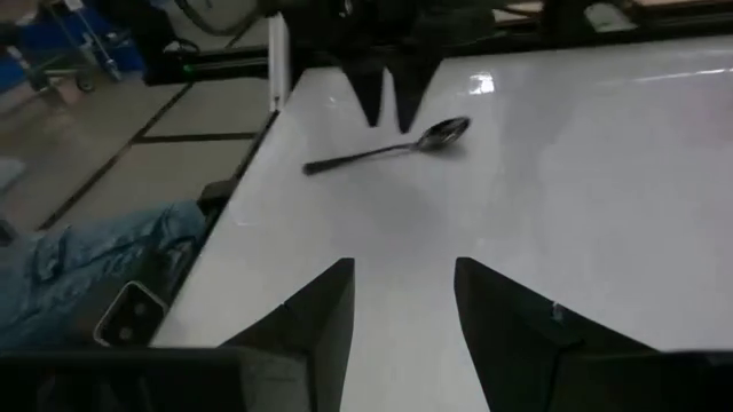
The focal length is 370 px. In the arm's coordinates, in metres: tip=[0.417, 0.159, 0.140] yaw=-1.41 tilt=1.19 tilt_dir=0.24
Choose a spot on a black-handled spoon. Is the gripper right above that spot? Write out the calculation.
Black-handled spoon: at (443, 133)
Going straight down, the gripper lands: below the picture
Gap right in the picture ≈ 0.042 m
Gap up in the picture ≈ 0.249 m
Picture right, in the arm's axes = (cos(yaw), sin(yaw)) = (cos(-1.41), sin(-1.41)) = (0.160, -0.987)
Picture up, in the arm's axes = (-sin(yaw), cos(yaw)) = (0.987, 0.160)
Move = gap right × picture right + gap up × picture up = 0.042 × (0.160, -0.987) + 0.249 × (0.987, 0.160) = (0.252, -0.002) m
Target = tip + move = (0.417, 0.159) + (0.252, -0.002) = (0.669, 0.157) m
Distance to move = √(0.252² + (-0.002)²) = 0.252 m
Lined up (within 0.02 m)? 0.252 ≥ 0.02, so no
